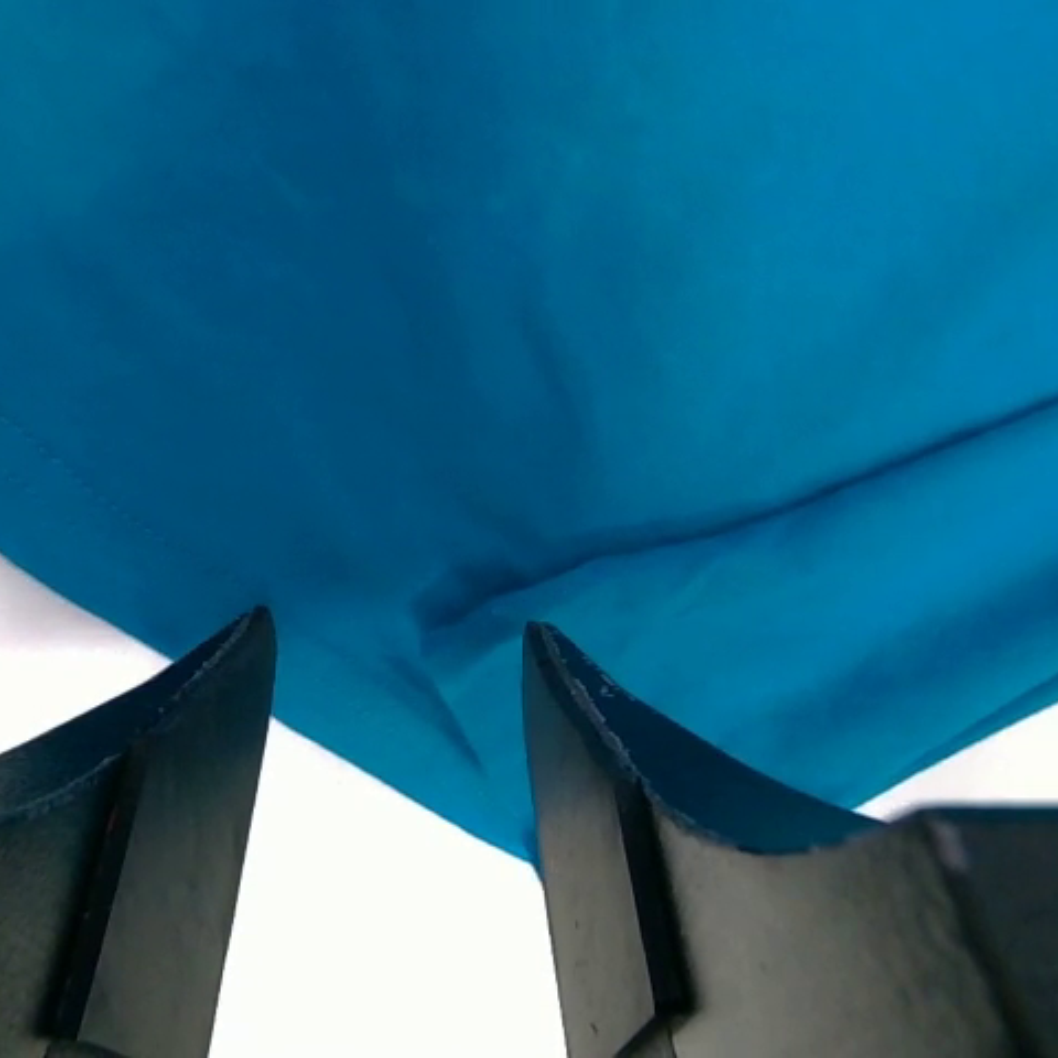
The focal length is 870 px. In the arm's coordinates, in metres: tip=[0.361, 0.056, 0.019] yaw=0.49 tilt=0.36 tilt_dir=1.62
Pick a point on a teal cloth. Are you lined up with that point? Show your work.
Teal cloth: at (691, 331)
Going straight down, the gripper lands at: (389, 597)
Offset right in the picture ≈ 0.050 m
Offset up in the picture ≈ 0.048 m
Picture right, in the arm's axes = (cos(yaw), sin(yaw)) = (cos(0.49), sin(0.49)) = (0.882, 0.471)
Picture up, in the arm's axes = (-sin(yaw), cos(yaw)) = (-0.471, 0.882)
Move = offset right × picture right + offset up × picture up = 0.050 × (0.882, 0.471) + 0.048 × (-0.471, 0.882) = (0.021, 0.066) m
New position = tip + move = (0.361, 0.056) + (0.021, 0.066) = (0.382, 0.122) m
Distance to move = √(0.021² + 0.066²) = 0.069 m
Lined up (within 0.02 m)? 0.069 ≥ 0.02, so no
